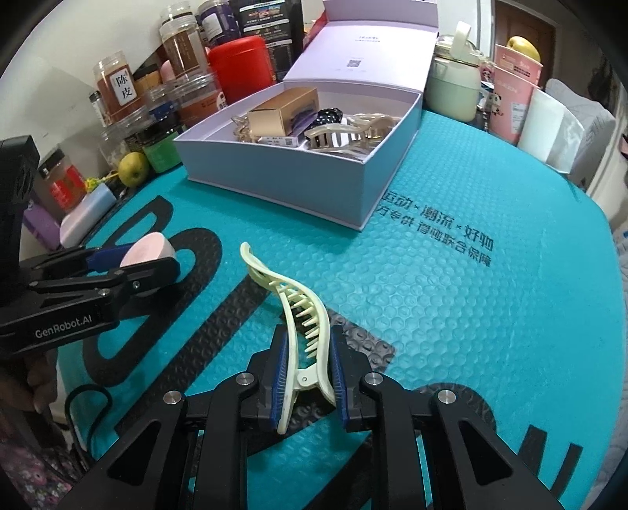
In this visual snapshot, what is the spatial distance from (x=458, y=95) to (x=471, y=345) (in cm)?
38.3

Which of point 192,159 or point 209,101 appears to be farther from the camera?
point 209,101

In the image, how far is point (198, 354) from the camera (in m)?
0.14

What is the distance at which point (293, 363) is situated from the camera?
0.10 m

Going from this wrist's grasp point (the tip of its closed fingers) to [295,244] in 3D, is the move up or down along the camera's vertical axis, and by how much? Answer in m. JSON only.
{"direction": "up", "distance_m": 0.053}

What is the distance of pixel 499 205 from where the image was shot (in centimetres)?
17.8

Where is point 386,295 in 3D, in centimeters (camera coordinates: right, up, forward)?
(4.9, -1.7, 14.6)

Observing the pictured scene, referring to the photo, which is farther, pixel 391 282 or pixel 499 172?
pixel 499 172

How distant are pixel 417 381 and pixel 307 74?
414mm

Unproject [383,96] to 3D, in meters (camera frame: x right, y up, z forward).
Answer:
(0.102, 0.235, 0.259)

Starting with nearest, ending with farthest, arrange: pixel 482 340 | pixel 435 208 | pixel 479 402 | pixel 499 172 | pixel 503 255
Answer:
1. pixel 479 402
2. pixel 482 340
3. pixel 503 255
4. pixel 435 208
5. pixel 499 172

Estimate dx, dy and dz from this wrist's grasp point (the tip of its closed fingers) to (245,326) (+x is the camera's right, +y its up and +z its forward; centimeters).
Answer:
(-4.1, -0.1, 1.7)

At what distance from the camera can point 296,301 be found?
0.13 m

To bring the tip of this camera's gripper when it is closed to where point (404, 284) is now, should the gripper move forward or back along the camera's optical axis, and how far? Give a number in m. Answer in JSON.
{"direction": "forward", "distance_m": 0.020}

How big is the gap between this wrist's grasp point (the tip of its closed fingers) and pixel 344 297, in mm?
35

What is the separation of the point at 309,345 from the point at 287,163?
0.12 metres

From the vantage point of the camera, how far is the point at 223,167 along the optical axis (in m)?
0.21

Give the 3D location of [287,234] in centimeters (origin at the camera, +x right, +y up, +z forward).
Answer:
(-1.6, 2.6, 18.6)

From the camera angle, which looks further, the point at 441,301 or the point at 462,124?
the point at 462,124

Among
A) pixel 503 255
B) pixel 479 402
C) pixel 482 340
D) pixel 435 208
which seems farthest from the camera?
pixel 435 208

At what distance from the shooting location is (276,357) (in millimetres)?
89

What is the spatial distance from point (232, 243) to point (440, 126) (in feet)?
1.05

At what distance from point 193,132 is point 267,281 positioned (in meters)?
0.22

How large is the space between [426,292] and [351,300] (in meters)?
0.05

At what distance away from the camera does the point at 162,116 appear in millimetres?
287

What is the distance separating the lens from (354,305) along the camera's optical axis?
0.15 m

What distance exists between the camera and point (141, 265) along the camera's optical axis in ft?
0.41
